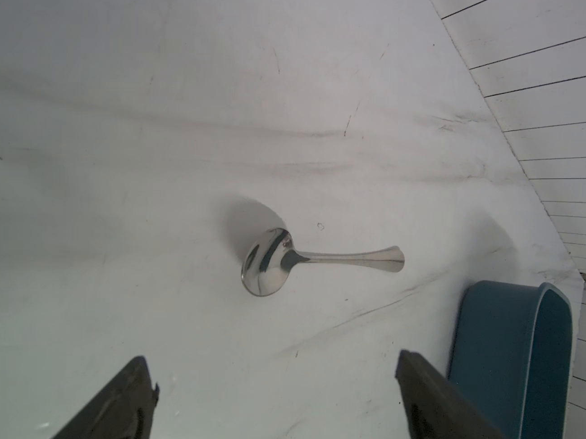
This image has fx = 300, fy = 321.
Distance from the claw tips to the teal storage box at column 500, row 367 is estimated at 29.5 centimeters.
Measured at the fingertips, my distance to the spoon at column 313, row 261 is 11.4 centimeters.
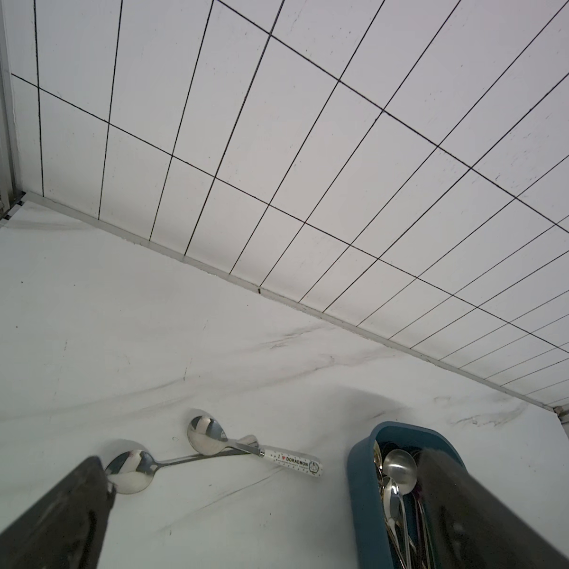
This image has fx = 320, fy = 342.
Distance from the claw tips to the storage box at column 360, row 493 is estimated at 35.3 centimeters.
